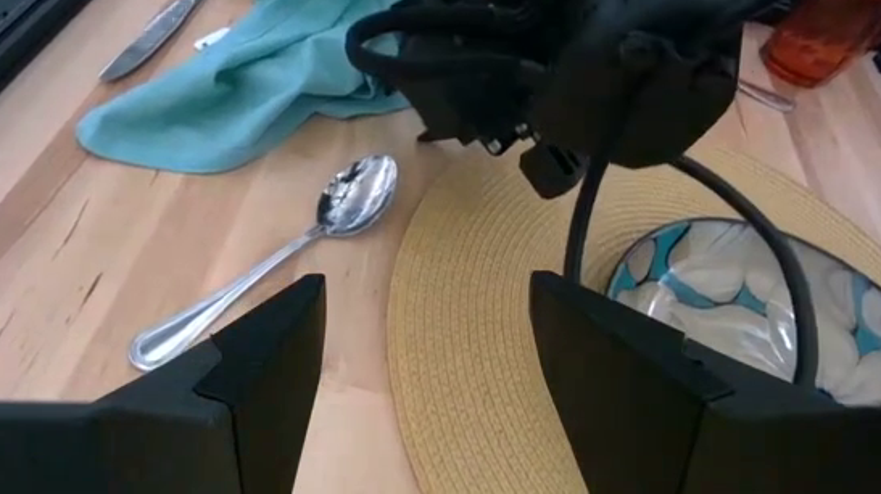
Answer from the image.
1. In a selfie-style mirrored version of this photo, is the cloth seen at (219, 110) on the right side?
Yes
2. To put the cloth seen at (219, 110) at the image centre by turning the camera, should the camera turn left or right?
Left
